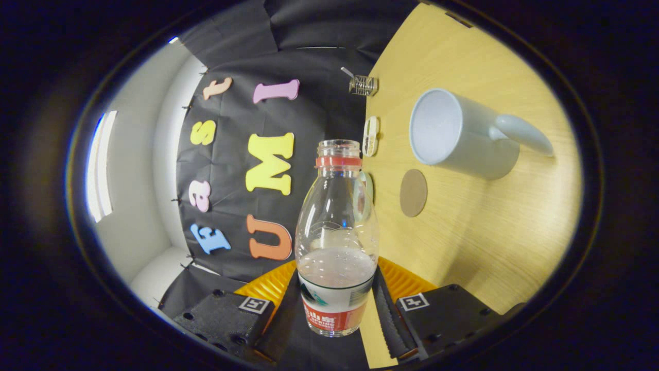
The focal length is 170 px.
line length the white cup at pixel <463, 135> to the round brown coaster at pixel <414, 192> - 23.3 centimetres.
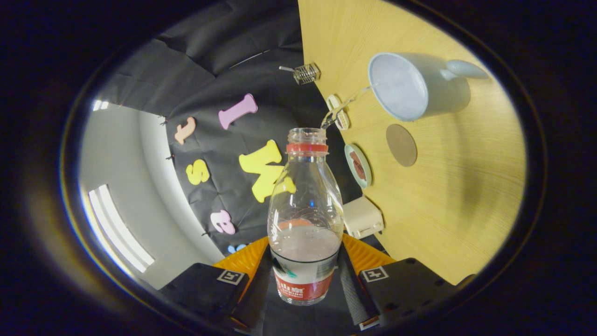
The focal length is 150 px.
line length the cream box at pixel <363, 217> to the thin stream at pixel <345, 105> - 48.6 centimetres.
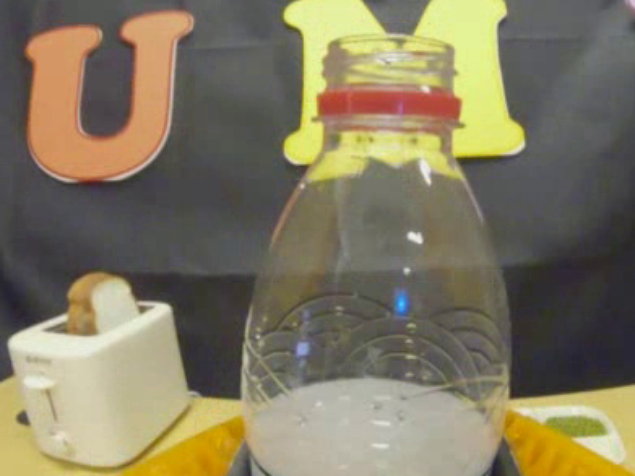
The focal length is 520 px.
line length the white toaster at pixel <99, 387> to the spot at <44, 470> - 16.4 centimetres.
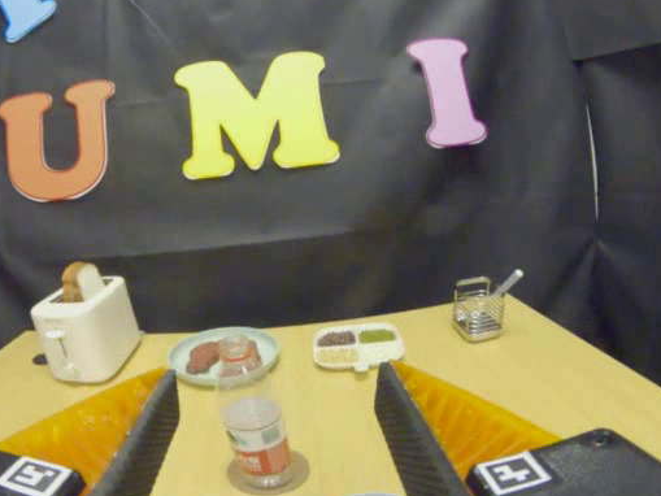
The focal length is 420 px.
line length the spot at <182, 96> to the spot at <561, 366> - 95.5 centimetres.
